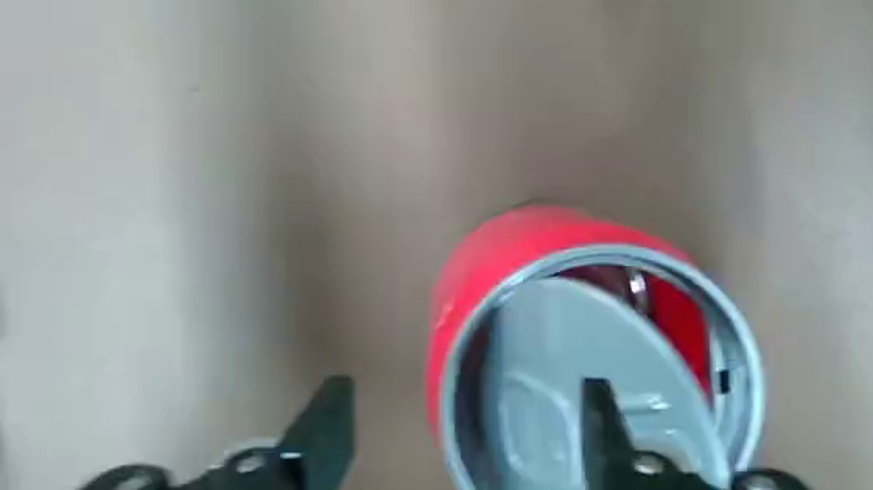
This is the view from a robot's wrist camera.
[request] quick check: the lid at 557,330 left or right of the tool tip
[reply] It's right for the lid at 557,330.
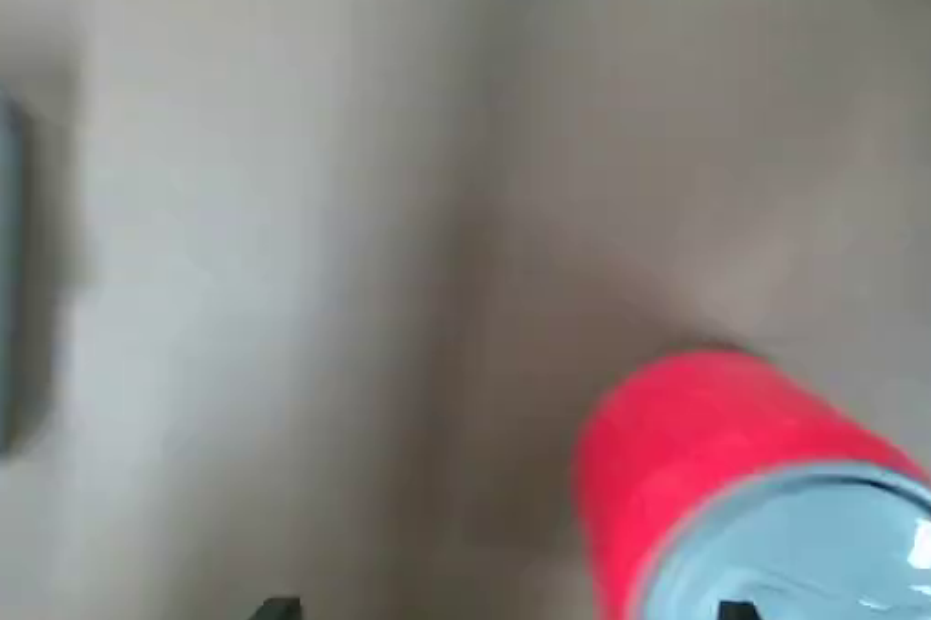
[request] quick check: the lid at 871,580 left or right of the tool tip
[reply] It's right for the lid at 871,580.
